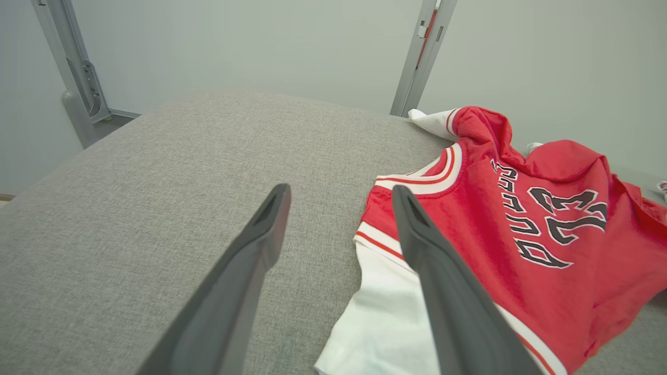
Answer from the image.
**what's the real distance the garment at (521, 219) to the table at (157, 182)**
Just about 359 mm.

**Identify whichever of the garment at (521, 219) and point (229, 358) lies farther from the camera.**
The garment at (521, 219) sits farther back.

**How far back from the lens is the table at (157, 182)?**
Looks like 234 mm.

